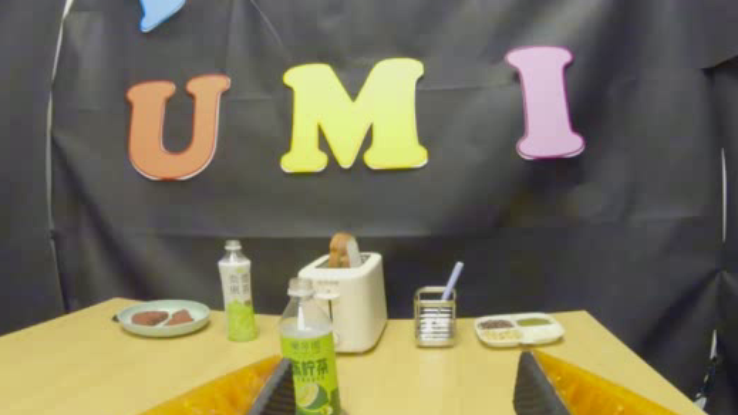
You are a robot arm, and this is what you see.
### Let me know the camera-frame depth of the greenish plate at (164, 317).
82.6 cm

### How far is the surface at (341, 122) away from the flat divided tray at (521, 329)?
64.0 cm

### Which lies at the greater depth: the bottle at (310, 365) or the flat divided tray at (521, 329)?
the flat divided tray

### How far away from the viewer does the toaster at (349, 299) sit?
72.5 cm

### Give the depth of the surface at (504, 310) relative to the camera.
96.7 cm

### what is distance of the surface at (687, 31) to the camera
87.2 cm

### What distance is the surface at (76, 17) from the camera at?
113.3 cm

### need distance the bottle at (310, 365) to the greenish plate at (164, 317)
50.3 cm

